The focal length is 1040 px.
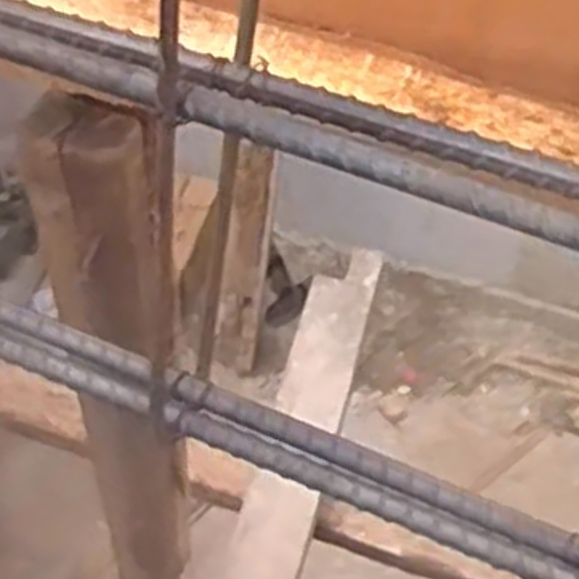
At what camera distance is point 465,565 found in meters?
1.611

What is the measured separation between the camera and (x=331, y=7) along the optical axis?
18.46 inches

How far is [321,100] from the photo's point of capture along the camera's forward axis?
33.8cm

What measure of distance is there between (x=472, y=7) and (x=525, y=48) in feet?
0.096

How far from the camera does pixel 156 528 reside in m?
1.046

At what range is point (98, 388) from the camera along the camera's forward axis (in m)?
0.395

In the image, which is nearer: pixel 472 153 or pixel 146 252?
pixel 472 153

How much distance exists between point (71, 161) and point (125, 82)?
0.249m

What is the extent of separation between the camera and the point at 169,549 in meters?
1.093

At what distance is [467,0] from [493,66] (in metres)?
0.033

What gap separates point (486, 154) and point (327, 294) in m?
1.486

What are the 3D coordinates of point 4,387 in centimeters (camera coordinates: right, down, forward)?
(-48.8, 16.7, 176.4)

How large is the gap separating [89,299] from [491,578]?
120.2 centimetres

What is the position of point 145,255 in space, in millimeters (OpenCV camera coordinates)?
(-88, -20, 635)

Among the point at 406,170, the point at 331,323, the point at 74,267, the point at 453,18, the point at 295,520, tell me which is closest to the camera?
the point at 406,170

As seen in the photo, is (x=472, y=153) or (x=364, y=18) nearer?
(x=472, y=153)

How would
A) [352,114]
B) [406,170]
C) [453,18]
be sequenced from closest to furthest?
1. [406,170]
2. [352,114]
3. [453,18]

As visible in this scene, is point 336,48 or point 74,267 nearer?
point 336,48

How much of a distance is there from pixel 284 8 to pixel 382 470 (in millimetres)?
216

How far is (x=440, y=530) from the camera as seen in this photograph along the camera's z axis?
0.361m

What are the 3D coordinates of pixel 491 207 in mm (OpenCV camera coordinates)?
(56, -23, 295)

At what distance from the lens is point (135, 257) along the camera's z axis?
627mm

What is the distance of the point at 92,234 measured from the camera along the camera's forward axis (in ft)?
1.999
